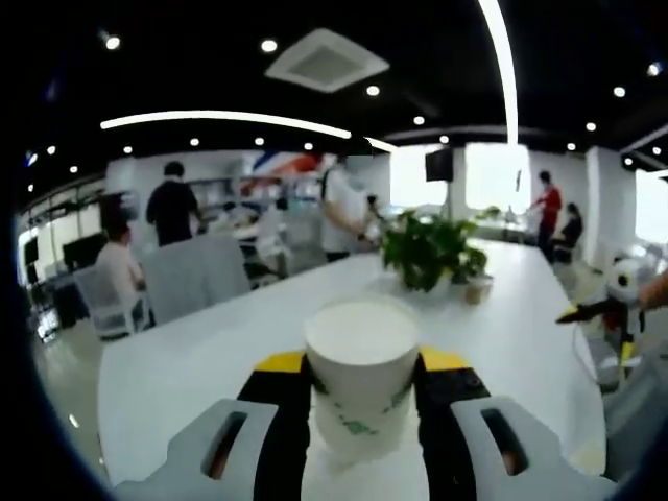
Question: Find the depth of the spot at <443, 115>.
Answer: 361.3 cm

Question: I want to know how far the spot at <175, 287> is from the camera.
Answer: 63.5 cm

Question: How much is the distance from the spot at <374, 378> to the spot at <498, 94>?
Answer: 410.6 cm

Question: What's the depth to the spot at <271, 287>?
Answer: 90.1 cm

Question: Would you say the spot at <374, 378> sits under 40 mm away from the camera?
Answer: No

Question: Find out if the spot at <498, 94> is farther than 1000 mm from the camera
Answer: Yes

